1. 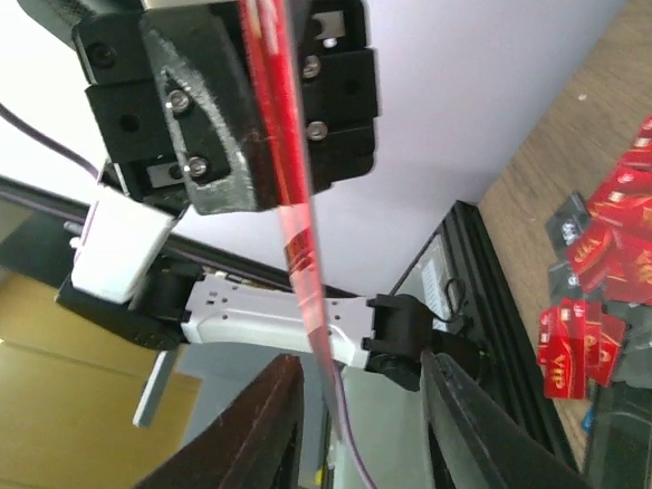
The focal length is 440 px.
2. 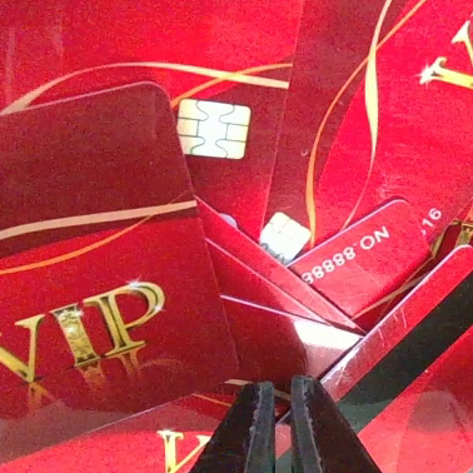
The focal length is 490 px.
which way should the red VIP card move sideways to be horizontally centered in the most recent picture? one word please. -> Right.
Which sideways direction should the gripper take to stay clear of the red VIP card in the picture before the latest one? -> Left.
